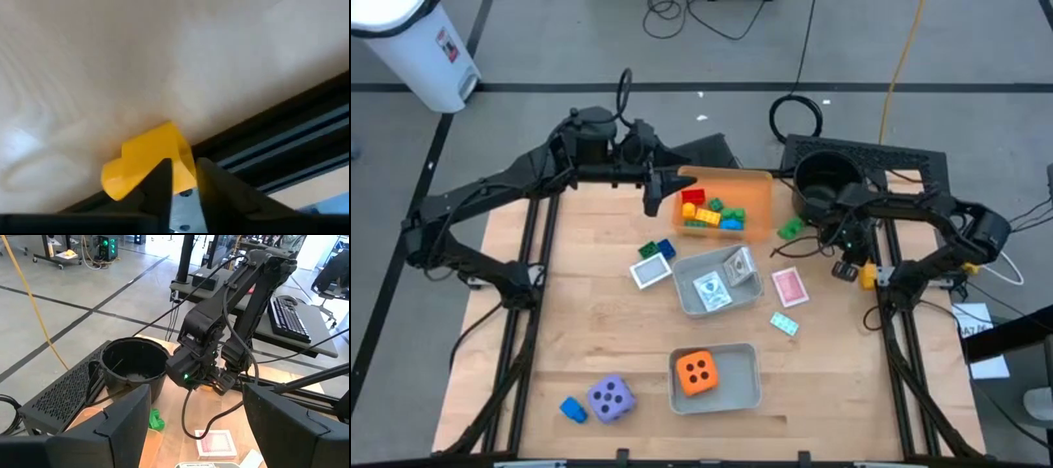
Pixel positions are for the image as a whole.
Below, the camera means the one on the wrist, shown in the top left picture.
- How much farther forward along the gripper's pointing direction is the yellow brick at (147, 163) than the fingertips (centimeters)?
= 1.5
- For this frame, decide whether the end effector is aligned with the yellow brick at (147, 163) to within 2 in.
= yes
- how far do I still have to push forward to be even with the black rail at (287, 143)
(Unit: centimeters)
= 2.8
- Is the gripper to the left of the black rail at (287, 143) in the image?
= yes
